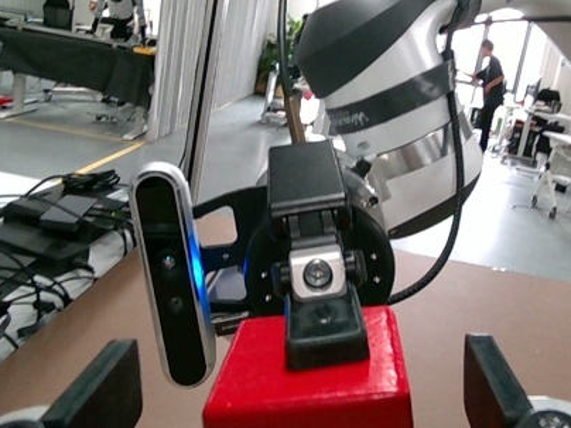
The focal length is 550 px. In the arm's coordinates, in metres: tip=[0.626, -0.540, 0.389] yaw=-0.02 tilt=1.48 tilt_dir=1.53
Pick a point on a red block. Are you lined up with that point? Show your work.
Red block: pixel (273, 420)
Where the gripper would land if it went straight down: (294, 406)
Offset right in the picture ~ -0.006 m
Offset up in the picture ~ -0.001 m
Picture right, in the arm's axes = (cos(yaw), sin(yaw)) = (cos(-0.02), sin(-0.02)) = (1.000, -0.020)
Picture up, in the arm's axes = (-sin(yaw), cos(yaw)) = (0.020, 1.000)
Move = offset right * picture right + offset up * picture up = -0.006 * (1.000, -0.020) + (-0.001) * (0.020, 1.000) = (-0.006, -0.001) m
Target = tip + move = (0.626, -0.540) + (-0.006, -0.001) = (0.620, -0.541) m
Length of the move = sqrt((-0.006)**2 + (-0.001)**2) = 0.006 m
Lined up (within 0.02 m)? 0.006 < 0.02, so yes
